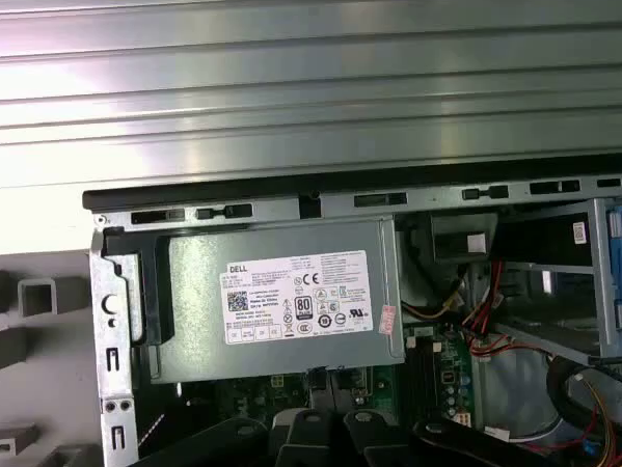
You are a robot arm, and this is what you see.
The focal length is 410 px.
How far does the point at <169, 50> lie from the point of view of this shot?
14.8 in.
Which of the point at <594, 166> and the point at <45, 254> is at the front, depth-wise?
The point at <594, 166>.
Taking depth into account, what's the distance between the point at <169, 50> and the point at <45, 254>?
8.5 in.
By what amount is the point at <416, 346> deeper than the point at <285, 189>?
5.7 in.
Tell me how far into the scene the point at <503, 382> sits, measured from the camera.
14.5 in.
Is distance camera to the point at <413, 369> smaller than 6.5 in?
No.
